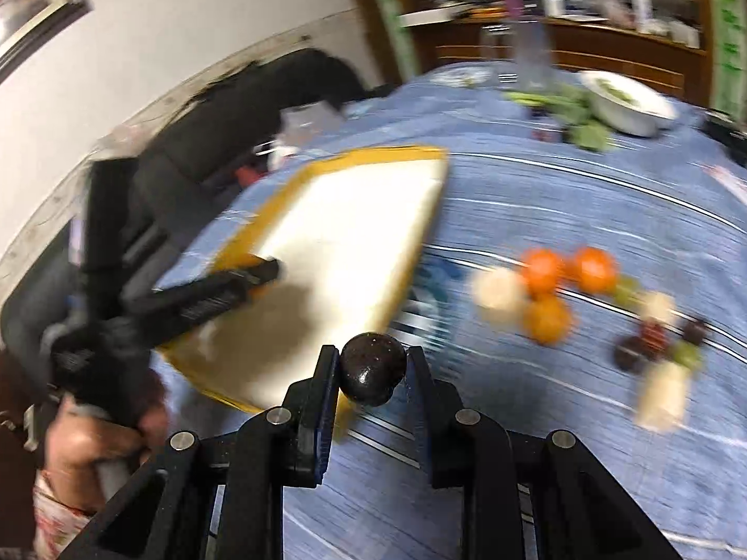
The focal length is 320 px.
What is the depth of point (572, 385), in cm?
16.3
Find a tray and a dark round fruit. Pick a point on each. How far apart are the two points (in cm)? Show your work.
Tray: at (353, 219), depth ≈ 34.2 cm
Dark round fruit: at (374, 370), depth ≈ 11.1 cm
Offset in the image plane ≈ 9.3 cm
Depth offset = 34.2 - 11.1 = 23.1 cm
Total distance = √(offset in the image plane² + depth offset²) = √(9.3² + 23.1²) = 24.9 cm
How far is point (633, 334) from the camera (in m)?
0.165
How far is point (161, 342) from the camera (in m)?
0.122
